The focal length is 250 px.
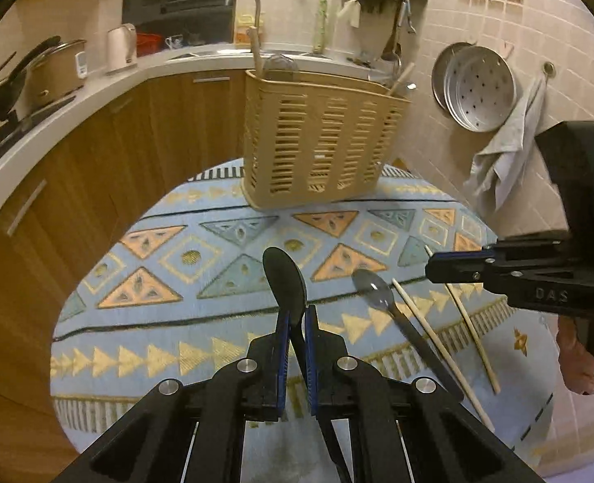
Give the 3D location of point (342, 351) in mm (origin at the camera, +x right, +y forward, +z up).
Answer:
(18, 89, -42)

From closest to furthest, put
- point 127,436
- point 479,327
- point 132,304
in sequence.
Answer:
point 127,436 → point 132,304 → point 479,327

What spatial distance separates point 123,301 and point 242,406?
0.587ft

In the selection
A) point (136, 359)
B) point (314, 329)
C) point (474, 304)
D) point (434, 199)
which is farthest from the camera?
point (434, 199)

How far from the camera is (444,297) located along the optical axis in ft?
0.780

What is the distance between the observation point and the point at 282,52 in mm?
1041

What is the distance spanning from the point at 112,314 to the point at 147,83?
3.192ft

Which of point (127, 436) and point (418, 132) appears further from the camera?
point (418, 132)

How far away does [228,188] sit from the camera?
0.302 metres

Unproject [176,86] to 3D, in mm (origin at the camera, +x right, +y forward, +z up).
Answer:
(-466, 768, 611)

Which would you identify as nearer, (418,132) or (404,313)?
(404,313)

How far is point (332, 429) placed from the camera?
13.6cm

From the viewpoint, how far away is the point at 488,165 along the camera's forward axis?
0.466 metres

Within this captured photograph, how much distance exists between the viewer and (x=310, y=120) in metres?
0.219

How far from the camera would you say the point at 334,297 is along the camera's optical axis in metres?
0.219

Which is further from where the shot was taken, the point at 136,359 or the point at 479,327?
the point at 479,327

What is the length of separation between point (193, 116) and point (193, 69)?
0.683 ft

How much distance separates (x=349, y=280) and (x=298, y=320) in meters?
0.127

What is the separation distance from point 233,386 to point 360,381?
0.132 feet

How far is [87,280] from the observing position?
0.604ft

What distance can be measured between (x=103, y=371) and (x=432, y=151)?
99.7cm

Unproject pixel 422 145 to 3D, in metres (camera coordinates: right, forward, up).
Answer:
(0.470, 0.818, 0.366)

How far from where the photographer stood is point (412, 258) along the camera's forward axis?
27.0 cm
